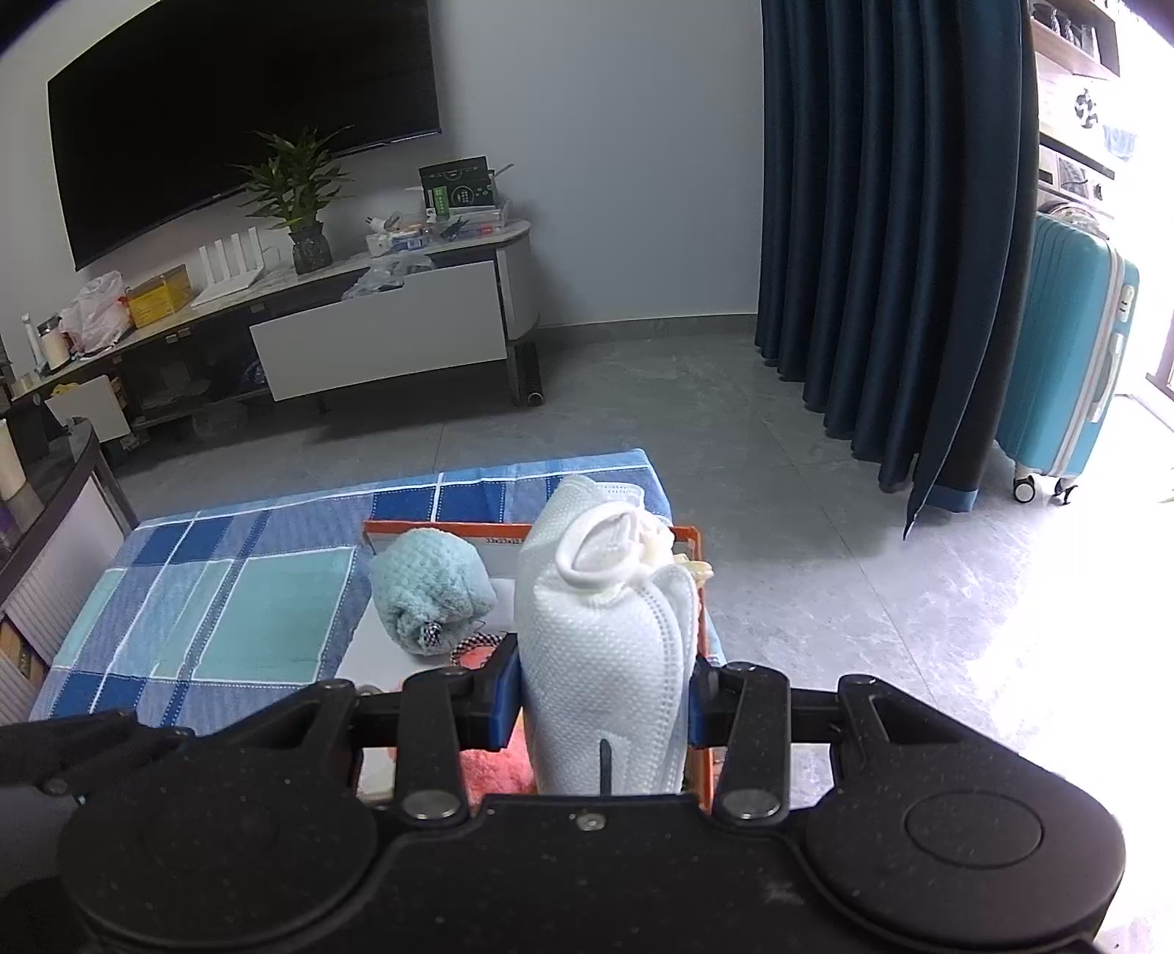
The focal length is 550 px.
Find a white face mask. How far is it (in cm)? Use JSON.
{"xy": [605, 607], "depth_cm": 10.4}
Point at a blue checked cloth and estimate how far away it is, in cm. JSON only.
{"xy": [213, 614], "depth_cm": 36.3}
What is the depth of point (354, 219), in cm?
126.0
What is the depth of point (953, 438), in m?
0.746
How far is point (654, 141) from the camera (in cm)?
126.1
